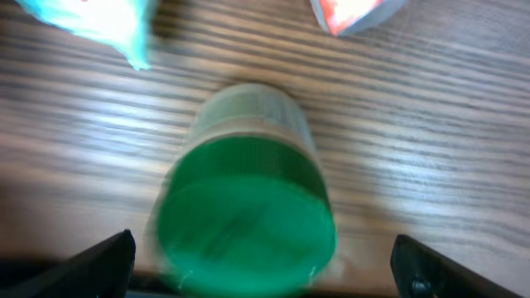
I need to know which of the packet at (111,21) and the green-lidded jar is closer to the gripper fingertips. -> The green-lidded jar
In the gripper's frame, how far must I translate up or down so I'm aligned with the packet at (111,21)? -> Up 2.9 inches
